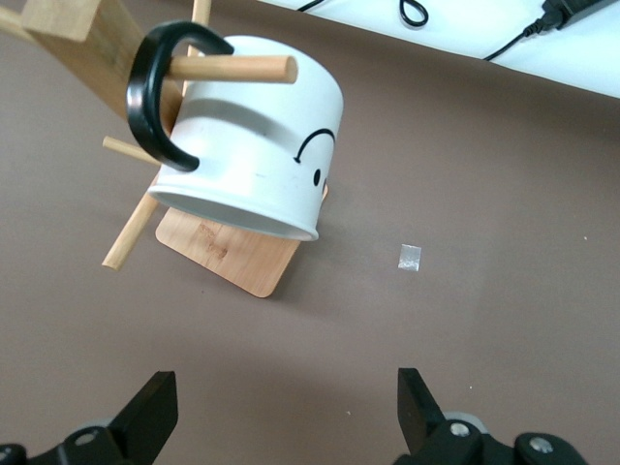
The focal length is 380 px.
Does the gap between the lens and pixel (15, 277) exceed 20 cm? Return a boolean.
True

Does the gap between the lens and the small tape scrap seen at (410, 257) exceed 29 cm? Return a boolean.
True

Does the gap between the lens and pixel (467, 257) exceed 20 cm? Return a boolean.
True

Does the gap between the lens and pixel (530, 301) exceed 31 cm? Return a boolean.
True

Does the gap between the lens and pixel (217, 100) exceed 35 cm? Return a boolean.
False

